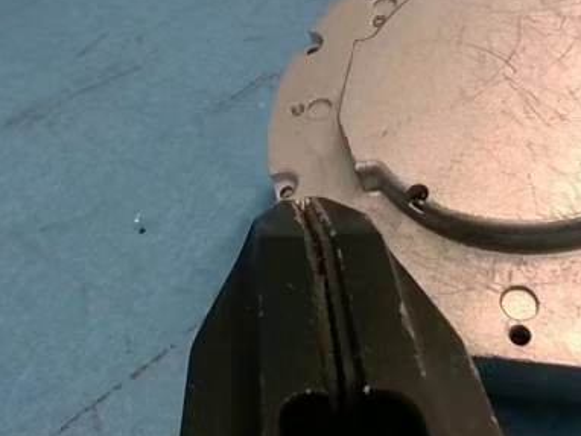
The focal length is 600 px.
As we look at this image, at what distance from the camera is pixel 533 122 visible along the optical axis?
0.102m

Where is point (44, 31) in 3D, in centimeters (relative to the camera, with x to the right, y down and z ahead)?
(-9.4, -7.2, 22.0)

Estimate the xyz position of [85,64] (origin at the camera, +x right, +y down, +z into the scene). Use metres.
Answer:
(-0.072, -0.054, 0.204)

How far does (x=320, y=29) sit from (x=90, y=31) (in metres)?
0.118

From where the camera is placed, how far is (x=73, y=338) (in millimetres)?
134

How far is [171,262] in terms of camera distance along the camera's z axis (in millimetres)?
146

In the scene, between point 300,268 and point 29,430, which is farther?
point 29,430

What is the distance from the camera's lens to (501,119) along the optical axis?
104 millimetres

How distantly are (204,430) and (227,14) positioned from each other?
0.615 ft

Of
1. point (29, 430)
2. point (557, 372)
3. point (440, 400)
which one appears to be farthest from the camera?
point (29, 430)

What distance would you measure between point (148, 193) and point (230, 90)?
4.8 centimetres

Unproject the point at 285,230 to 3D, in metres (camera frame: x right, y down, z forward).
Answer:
(-0.001, 0.002, 0.083)

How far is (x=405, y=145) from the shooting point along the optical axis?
0.107m

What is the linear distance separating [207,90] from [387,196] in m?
0.099

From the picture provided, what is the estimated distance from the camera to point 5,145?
0.178 metres

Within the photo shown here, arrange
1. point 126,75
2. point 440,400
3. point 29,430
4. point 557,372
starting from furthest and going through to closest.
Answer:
point 126,75
point 29,430
point 557,372
point 440,400

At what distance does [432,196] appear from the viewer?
0.328ft

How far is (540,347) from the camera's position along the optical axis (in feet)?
0.289

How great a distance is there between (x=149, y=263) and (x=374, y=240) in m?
0.080

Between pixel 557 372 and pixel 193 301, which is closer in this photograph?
pixel 557 372

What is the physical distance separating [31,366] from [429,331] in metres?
0.095

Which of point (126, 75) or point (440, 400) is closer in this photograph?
point (440, 400)

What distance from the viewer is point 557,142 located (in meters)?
0.098
